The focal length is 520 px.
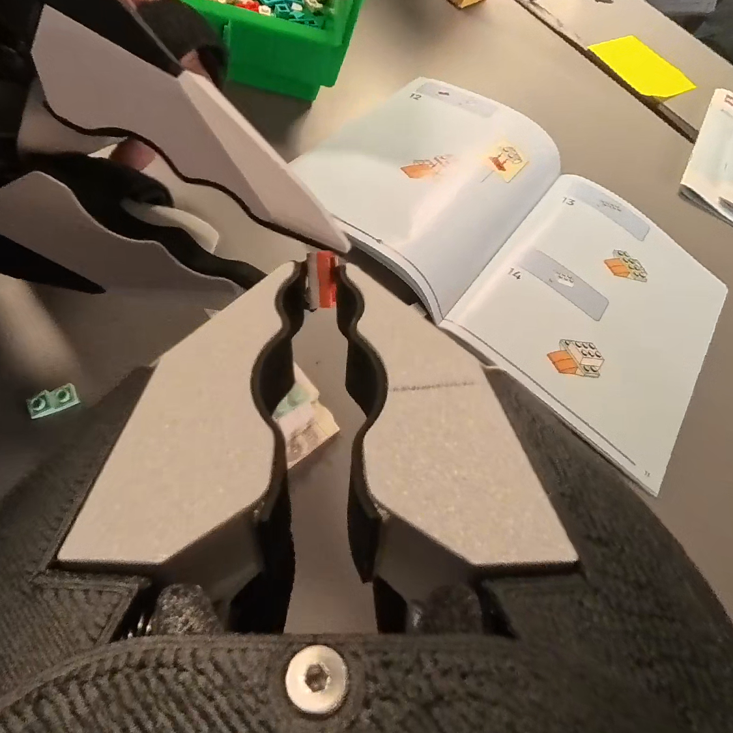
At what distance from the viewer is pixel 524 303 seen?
288 millimetres

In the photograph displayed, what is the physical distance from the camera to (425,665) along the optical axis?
0.180 ft

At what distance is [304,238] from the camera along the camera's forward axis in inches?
5.70

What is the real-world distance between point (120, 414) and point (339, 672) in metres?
0.053

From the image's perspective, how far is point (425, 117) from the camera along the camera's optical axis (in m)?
0.329

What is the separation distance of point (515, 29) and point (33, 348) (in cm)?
45.3

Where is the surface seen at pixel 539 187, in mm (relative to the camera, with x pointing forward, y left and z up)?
(334, -108, 115)

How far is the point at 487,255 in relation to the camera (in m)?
0.298

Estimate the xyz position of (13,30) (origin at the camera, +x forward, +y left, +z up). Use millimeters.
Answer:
(126, 96, 91)

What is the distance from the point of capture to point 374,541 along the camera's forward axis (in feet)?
0.247

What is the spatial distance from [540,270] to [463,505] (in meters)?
0.254

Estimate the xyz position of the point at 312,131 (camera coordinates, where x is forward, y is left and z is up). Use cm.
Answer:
(30.8, 3.4, 14.6)

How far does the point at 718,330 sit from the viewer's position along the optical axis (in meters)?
0.333

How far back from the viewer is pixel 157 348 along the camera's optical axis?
21.9cm

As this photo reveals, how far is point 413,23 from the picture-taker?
397mm
